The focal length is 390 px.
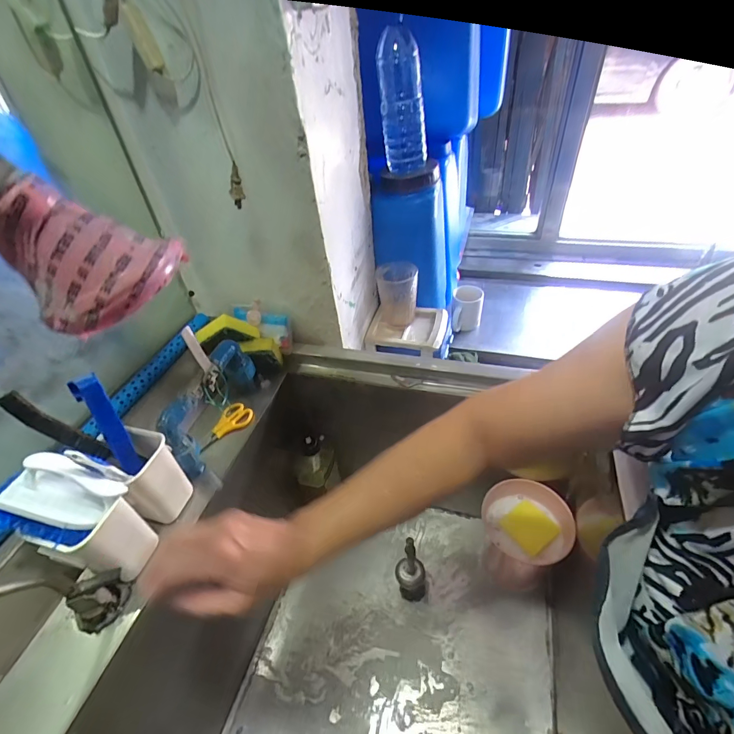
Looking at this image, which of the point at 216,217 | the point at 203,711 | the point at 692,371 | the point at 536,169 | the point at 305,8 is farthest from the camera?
the point at 536,169

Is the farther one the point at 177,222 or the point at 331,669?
the point at 331,669

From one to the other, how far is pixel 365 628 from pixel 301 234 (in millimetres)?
724

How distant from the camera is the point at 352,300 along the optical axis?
2.516 feet

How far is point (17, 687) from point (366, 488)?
406mm

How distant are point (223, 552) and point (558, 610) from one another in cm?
71.3

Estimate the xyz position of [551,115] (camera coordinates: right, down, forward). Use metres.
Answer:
(0.755, -1.030, 1.589)

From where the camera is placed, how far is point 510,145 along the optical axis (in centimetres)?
178.2

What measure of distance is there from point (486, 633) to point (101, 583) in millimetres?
653

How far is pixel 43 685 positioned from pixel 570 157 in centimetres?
192.3

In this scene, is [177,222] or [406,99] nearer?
[177,222]

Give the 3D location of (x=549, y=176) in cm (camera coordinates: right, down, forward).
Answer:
(75.3, -78.5, 160.5)

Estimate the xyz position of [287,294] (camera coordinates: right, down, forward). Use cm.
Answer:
(-13.6, -12.5, 66.9)

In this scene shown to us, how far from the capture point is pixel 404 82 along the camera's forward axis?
74.5 cm

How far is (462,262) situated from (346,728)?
4.495ft

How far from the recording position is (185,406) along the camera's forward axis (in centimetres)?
51.0

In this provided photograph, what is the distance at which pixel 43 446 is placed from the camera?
477 millimetres

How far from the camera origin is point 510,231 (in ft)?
5.331

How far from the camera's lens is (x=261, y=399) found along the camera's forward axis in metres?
0.692

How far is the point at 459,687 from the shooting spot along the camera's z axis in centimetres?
67.4

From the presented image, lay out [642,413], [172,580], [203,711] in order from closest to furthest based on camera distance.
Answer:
[642,413] < [172,580] < [203,711]

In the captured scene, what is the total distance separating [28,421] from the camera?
426mm

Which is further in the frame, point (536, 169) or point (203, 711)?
point (536, 169)
